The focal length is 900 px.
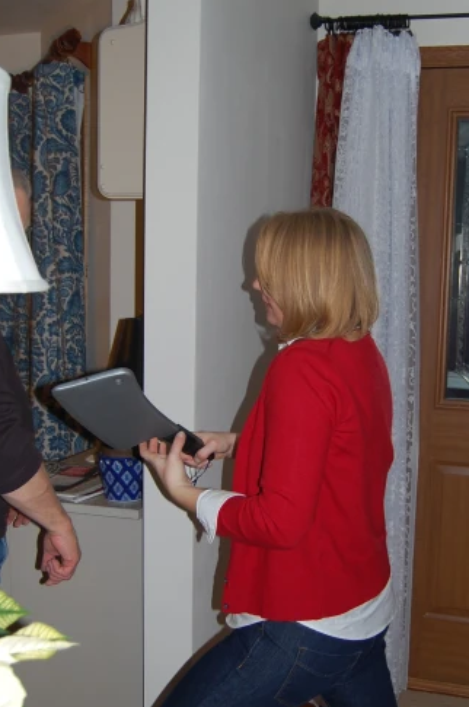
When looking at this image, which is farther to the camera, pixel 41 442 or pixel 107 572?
pixel 41 442

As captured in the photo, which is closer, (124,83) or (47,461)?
(124,83)

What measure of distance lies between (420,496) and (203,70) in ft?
5.16

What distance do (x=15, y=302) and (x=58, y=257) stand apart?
395mm

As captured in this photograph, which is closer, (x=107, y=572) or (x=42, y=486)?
(x=42, y=486)

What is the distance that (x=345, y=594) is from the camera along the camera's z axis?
1532 mm

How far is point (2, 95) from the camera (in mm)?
906

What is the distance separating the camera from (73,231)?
3.11 m

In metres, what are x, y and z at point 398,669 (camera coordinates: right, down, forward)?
(0.53, 1.03, 2.86)

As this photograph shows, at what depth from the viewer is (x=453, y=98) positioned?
2.88 metres

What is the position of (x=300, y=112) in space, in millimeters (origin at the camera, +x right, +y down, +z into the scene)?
(214, -771, 2908)

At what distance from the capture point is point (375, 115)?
9.10ft

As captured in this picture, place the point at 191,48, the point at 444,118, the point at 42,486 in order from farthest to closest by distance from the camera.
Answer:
the point at 444,118
the point at 191,48
the point at 42,486

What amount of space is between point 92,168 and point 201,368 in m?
1.28

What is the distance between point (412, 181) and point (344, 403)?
4.83ft

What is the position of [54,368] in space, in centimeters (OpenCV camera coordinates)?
(-62, 5, 315)

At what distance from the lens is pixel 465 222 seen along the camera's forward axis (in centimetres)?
290

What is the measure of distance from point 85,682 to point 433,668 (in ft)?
4.10

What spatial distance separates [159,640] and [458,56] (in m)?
1.98

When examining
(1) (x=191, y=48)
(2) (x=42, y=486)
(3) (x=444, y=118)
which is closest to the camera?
(2) (x=42, y=486)

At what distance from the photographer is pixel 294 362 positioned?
1.48 metres

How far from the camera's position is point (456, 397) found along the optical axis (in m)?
2.95

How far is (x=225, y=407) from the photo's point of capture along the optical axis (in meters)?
2.42
